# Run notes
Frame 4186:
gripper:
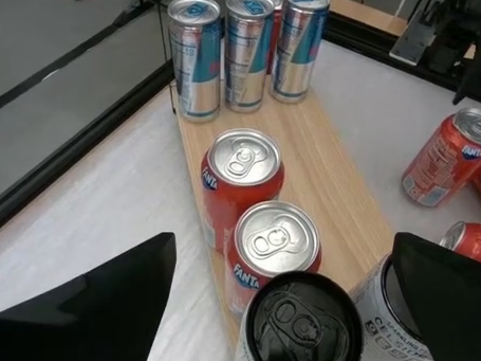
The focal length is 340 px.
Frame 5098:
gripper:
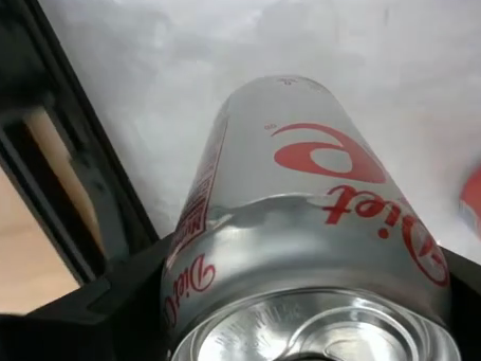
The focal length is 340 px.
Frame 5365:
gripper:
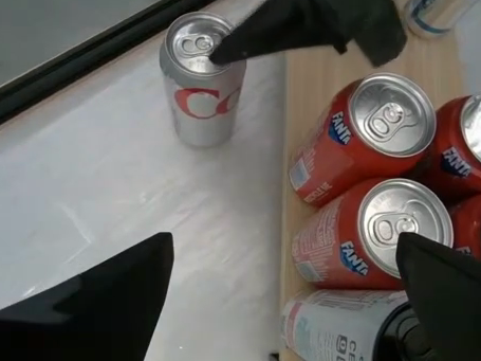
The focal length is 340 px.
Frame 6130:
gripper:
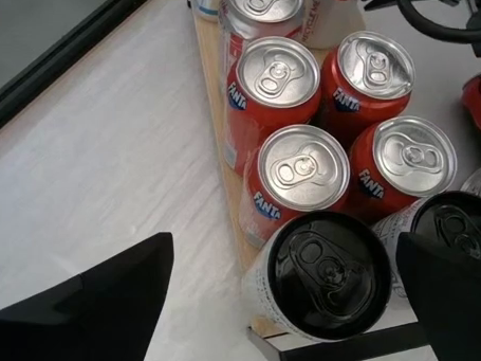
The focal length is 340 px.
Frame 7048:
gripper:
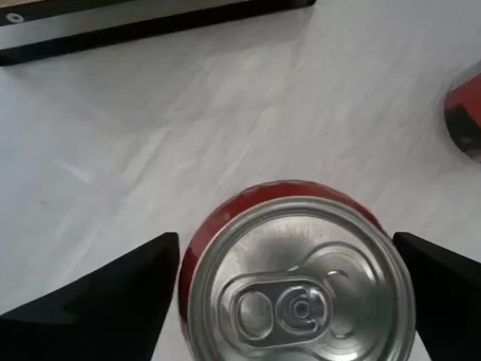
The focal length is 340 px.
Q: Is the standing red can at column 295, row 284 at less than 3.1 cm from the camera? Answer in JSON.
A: {"answer": false}
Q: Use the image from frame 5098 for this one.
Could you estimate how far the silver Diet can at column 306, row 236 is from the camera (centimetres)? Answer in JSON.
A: {"answer_cm": 6.2}
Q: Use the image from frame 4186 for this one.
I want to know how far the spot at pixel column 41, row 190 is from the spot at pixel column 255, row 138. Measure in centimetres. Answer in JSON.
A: {"answer_cm": 29.4}
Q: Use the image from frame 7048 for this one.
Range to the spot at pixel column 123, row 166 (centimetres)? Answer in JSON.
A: {"answer_cm": 20.7}
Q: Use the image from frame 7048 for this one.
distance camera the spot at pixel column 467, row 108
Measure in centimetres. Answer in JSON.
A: {"answer_cm": 18.0}
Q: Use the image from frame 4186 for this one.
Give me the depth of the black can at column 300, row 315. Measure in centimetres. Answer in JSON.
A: {"answer_cm": 15.7}
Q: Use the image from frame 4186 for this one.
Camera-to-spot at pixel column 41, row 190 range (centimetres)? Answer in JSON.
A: {"answer_cm": 41.1}
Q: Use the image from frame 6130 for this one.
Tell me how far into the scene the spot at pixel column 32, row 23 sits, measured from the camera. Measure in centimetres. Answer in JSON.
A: {"answer_cm": 133.3}
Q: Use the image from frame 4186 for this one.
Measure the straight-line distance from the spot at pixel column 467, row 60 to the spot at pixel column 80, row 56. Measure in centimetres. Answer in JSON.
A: {"answer_cm": 199.1}
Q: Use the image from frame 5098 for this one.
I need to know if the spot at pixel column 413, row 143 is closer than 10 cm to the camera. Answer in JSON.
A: {"answer": false}
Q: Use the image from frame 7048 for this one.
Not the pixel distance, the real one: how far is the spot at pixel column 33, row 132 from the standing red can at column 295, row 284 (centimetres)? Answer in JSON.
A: {"answer_cm": 19.9}
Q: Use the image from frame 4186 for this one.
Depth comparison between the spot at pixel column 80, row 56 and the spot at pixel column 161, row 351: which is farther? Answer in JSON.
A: {"answer": "spot at pixel column 80, row 56"}
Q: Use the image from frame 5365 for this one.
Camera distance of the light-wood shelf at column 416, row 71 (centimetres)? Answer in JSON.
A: {"answer_cm": 36.0}
